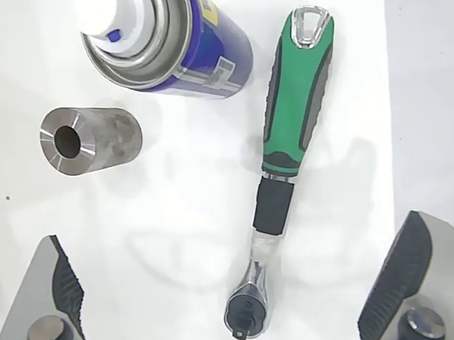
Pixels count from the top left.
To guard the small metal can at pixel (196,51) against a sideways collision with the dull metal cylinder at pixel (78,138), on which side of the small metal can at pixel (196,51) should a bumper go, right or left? left
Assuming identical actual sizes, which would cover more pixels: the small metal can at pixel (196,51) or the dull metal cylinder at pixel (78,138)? the small metal can
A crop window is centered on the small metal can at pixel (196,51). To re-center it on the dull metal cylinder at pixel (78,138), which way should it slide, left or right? left
